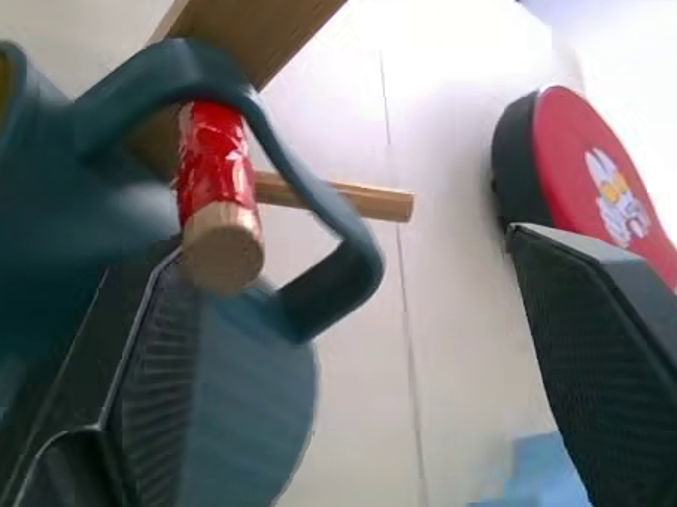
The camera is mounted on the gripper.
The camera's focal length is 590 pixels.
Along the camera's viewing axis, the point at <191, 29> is 11.5 centimetres out.
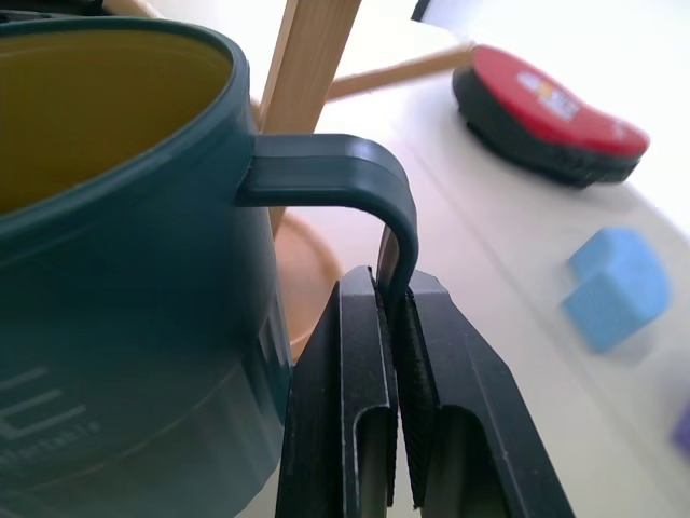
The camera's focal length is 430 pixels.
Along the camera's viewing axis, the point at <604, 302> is 30.7 centimetres out.
